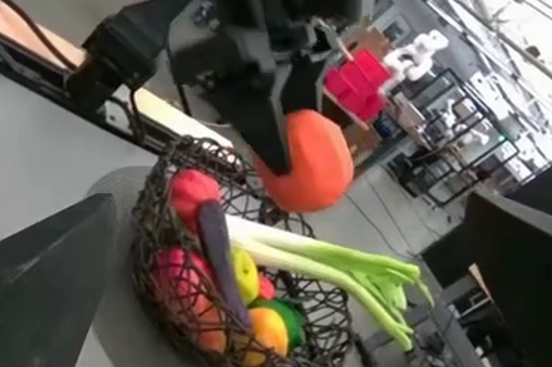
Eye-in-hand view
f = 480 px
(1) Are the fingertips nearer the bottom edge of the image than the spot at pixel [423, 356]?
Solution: no
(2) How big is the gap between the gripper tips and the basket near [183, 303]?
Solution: around 355 mm
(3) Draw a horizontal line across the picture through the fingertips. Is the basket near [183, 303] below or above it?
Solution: below
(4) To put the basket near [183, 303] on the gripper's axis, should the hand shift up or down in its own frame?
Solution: down
